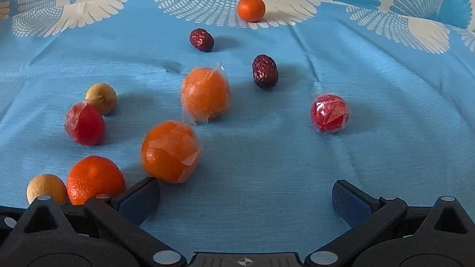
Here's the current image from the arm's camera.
In the image, the blue cloth seen at 284,164 is, relative to the wrapped red fruit seen at 84,123, on the right.
With the blue cloth seen at 284,164 as the reference, the longan seen at 46,189 lies to the left in the picture.
toward the blue cloth seen at 284,164, the camera-relative depth direction for the longan seen at 46,189: farther
The wrapped orange seen at 170,152 reaches the wrapped red fruit seen at 84,123 after moving, by the camera's directions, 7.0 cm left, 1.5 cm up and 1.8 cm forward.
Along the image's vertical axis, the longan seen at 46,189 is displaced from the wrapped red fruit seen at 84,123 in this direction: down.
